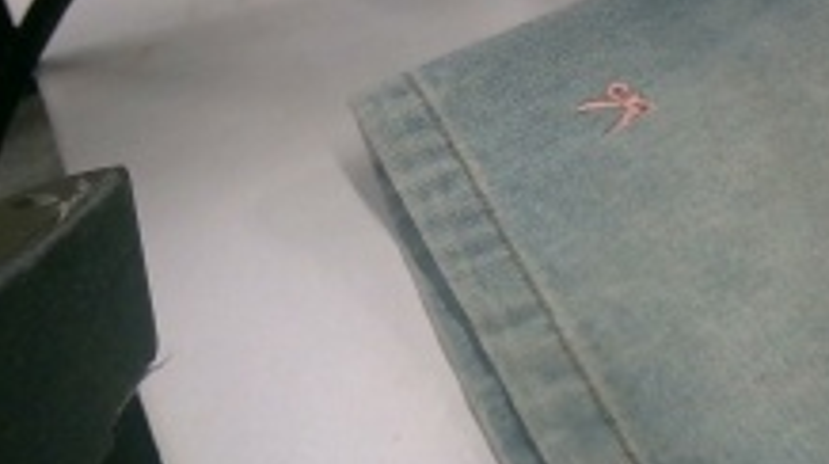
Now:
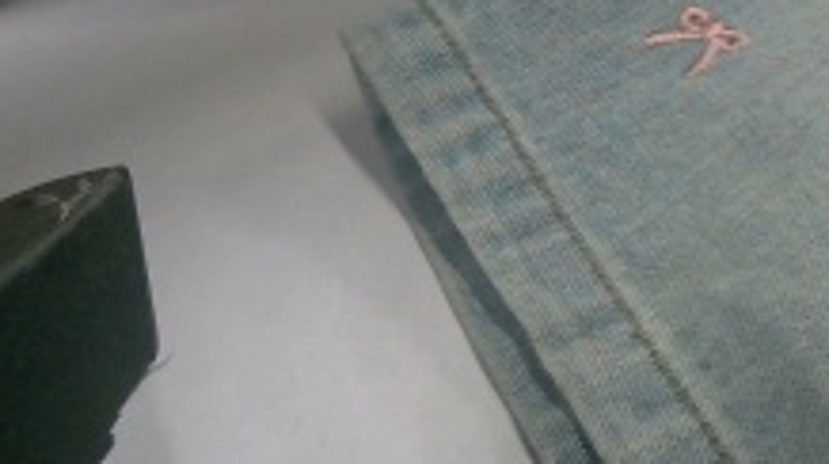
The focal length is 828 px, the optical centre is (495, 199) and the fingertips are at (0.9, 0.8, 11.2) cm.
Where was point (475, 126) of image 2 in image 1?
[444, 171]
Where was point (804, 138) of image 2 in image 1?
[684, 184]
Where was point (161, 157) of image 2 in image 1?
[209, 187]
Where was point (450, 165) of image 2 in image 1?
[425, 200]
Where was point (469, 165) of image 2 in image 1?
[439, 201]
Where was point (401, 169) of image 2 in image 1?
[391, 203]
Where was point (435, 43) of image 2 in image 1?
[417, 110]
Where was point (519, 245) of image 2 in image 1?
[471, 260]
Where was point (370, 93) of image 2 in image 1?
[370, 146]
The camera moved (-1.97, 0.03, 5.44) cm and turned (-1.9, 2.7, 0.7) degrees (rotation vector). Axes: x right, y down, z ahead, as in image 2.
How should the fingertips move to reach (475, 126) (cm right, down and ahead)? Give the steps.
Same point in image 1: (444, 171)
Lens distortion: small
With the camera's turn undone = (444, 171) rotated by (1.9, -2.7, -0.7) degrees = (404, 144)
Shift in x = 404 - 475 = -71 px
Pixels from centre = 404 - 495 = -91 px
Depth = (focal length * move right - pixels from centre * move ahead) / shift = (828 * (-1.97) - (-91) * 5.44) / (-71) = (-1631.16 - (-495.04)) / (-71) = -1136.12 / (-71) = 16.0 cm
Right of the camera = (x - centre x) * depth / focal length = (475 - 495) * 16.0 / 828 = -0.4 cm
Down from the camera = (y - centre y) * depth / focal length = (126 - 199) * 16.0 / 828 = -1.4 cm
Offset = (right, down, depth) - fingertips = (-0.4, -1.4, 16.0) - (0.9, 0.8, 11.2) = (-1.3, -2.2, 4.8) cm
Would closing now pinch that exact spot? no
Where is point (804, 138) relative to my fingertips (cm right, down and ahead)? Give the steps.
Same point in image 1: (684, 184)
Lens distortion: small
With the camera's turn undone = (684, 184) rotated by (1.9, -2.7, -0.7) degrees = (643, 155)
Shift in x = 643 - 804 = -161 px
Pixels from centre = 643 - 495 = 148 px
Depth = (focal length * move right - pixels from centre * move ahead) / shift = (828 * (-1.97) - 148 * 5.44) / (-161) = (-1631.16 - 805.12) / (-161) = -2436.28 / (-161) = 15.1 cm
Right of the camera = (x - centre x) * depth / focal length = (804 - 495) * 15.1 / 828 = 5.6 cm
Down from the camera = (y - centre y) * depth / focal length = (138 - 199) * 15.1 / 828 = -1.1 cm
Offset = (right, down, depth) - fingertips = (5.6, -1.1, 15.1) - (0.9, 0.8, 11.2) = (4.7, -1.9, 3.9) cm
Would closing now pinch that exact spot? no
